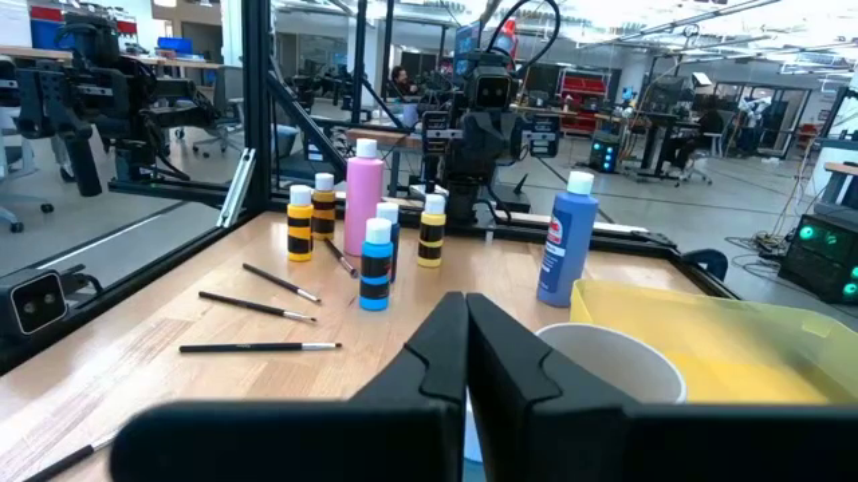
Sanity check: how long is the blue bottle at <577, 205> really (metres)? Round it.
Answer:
Around 0.16 meters.
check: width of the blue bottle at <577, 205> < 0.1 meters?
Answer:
Yes.
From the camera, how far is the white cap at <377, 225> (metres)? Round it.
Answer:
Around 0.46 meters.
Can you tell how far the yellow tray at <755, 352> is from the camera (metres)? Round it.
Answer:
Around 0.45 meters.
